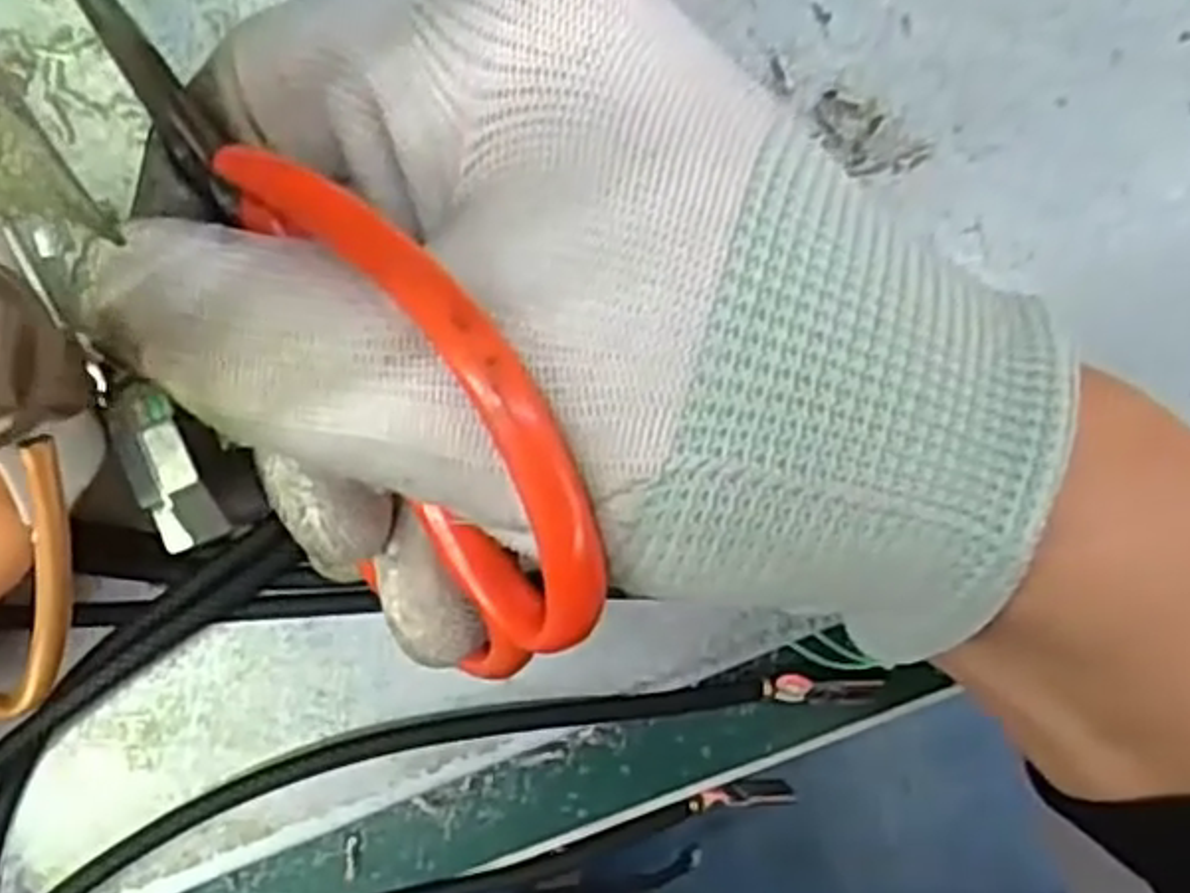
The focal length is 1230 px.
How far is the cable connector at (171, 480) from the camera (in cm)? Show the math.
Endpoints: (124, 385), (202, 547)
Real size ≈ 2.5 cm
Size in pixels = √((202 − 124)² + (547 − 385)²) = 180 px
Distance = focal length × real size / size in pixels = 1230 × 2.5 / 180 = 17.1 cm
